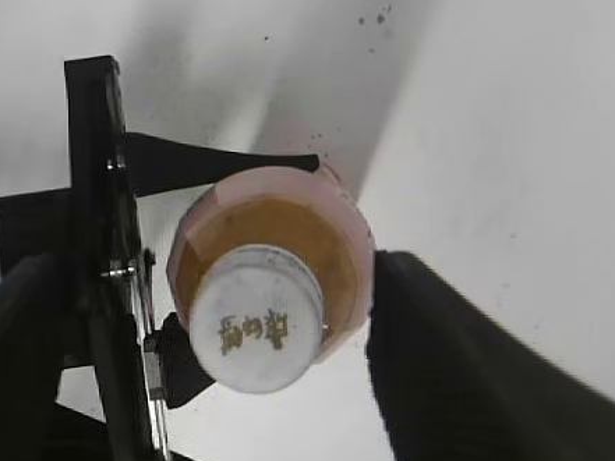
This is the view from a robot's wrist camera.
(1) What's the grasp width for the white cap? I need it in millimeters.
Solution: about 29 mm
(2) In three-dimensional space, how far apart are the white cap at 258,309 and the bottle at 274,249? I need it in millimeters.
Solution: about 20 mm
